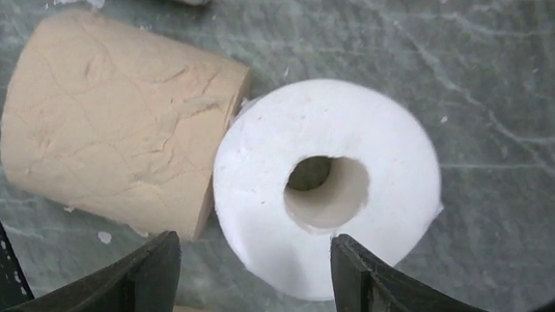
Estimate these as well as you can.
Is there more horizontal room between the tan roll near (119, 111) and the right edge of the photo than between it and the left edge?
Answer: Yes.
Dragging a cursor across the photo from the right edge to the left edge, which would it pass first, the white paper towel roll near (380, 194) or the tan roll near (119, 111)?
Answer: The white paper towel roll.
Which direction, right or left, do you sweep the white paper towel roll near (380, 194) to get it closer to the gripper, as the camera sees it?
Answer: Left.
